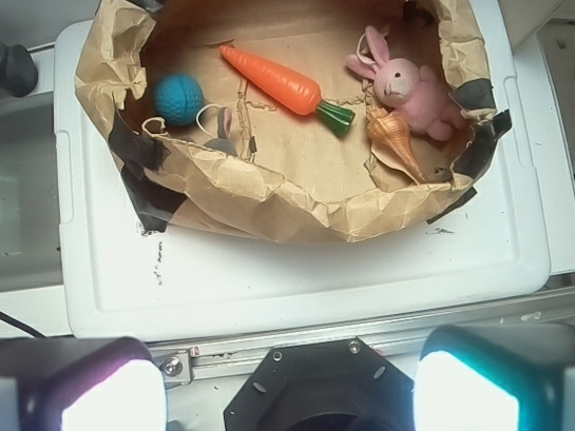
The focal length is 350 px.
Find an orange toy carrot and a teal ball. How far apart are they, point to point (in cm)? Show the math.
Orange toy carrot: pixel (273, 77), depth ≈ 28.4 cm
Teal ball: pixel (176, 98), depth ≈ 26.6 cm
Offset in the image plane ≈ 7.9 cm
Depth offset = 28.4 - 26.6 = 1.8 cm
Distance = sqrt(offset in the image plane^2 + depth offset^2) = sqrt(7.9^2 + 1.8^2) = 8.1 cm
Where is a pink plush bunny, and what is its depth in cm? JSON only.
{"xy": [406, 89], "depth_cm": 26.3}
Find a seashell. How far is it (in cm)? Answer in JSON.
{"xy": [395, 140], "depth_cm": 26.6}
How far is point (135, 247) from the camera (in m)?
0.29
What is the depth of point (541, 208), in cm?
29.3
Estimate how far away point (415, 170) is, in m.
0.27
